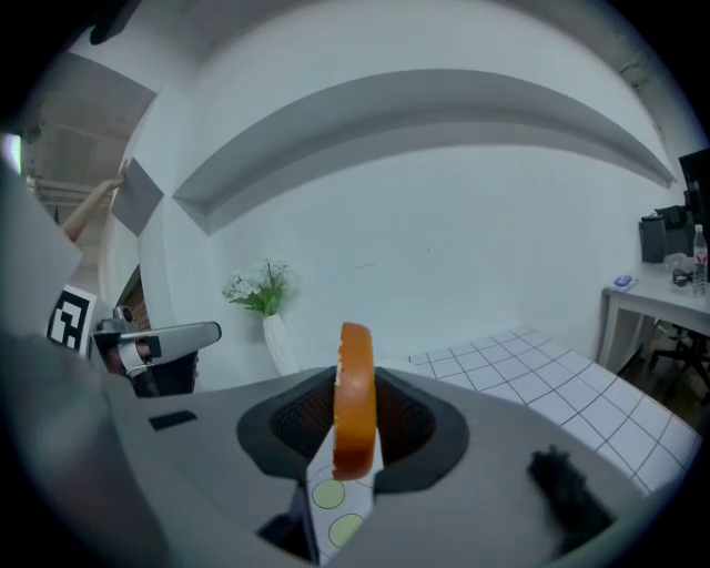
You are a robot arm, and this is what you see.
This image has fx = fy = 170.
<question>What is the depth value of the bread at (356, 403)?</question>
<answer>3.3 in</answer>
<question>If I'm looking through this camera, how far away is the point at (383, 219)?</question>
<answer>15.9 in</answer>
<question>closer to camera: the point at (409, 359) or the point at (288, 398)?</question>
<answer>the point at (288, 398)</answer>
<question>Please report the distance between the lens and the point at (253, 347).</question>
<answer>20.7 in</answer>
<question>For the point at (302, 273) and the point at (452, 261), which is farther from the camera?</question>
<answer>the point at (302, 273)</answer>
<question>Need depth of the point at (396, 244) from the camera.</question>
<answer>16.0 in</answer>
